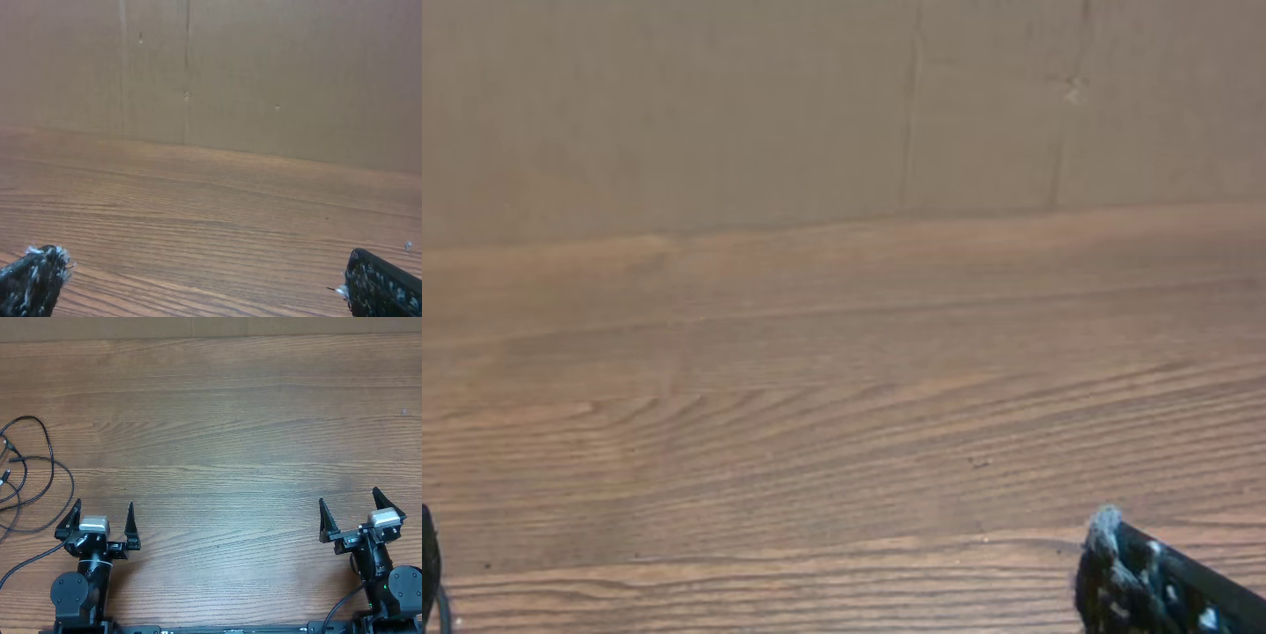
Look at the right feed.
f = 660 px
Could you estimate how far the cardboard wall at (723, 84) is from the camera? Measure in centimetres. 54.4 centimetres
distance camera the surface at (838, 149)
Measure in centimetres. 59.0 centimetres
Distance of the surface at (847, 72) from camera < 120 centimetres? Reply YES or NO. YES
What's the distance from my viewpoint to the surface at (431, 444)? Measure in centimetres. 34.7 centimetres
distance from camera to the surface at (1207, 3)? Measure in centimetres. 59.1 centimetres
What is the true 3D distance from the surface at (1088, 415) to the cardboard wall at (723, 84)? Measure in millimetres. 379 millimetres
